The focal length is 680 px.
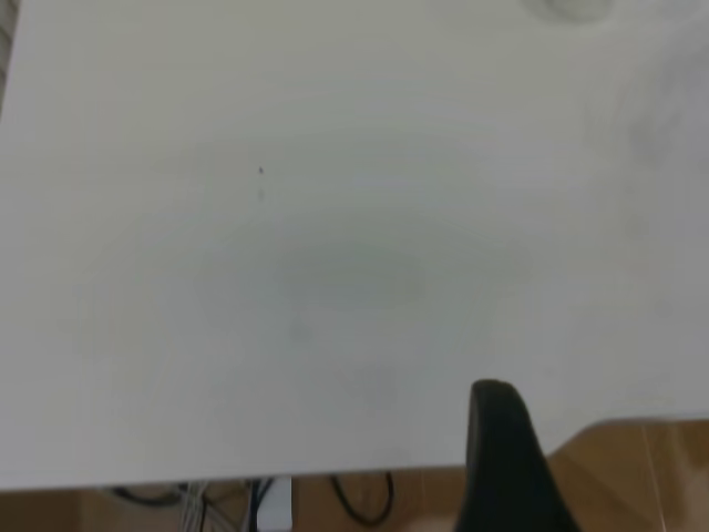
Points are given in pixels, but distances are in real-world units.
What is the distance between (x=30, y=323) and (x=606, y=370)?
416 mm

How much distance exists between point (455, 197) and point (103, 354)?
0.287 m

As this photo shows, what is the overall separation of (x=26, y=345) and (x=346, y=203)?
0.257 metres

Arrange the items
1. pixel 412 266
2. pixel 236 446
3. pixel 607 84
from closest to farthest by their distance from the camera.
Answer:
1. pixel 236 446
2. pixel 412 266
3. pixel 607 84

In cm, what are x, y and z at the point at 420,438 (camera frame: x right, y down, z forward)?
(4.0, 11.2, 46.4)

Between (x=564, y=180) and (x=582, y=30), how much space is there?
14.5 cm

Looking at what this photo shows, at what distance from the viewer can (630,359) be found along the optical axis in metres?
0.477

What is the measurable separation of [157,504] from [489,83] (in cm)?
102.4

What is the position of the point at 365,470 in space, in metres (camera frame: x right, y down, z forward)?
(0.002, 0.133, 0.460)

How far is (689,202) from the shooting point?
0.519 metres

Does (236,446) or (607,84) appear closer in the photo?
(236,446)

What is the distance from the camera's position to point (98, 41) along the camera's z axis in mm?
593

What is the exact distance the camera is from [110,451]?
46.9 centimetres

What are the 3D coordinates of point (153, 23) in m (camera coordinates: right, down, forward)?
(-0.182, -0.219, 0.598)

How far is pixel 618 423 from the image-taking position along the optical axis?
1.528 ft

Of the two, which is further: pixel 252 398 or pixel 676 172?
pixel 676 172

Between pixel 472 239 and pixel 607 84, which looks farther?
pixel 607 84

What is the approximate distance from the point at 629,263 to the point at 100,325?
0.392 meters

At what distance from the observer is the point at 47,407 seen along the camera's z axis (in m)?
0.481

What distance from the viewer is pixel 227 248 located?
52.0 centimetres

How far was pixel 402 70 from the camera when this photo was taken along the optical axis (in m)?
0.572

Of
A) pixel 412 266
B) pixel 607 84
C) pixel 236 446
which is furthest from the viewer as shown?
pixel 607 84

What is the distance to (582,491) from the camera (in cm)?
126.0
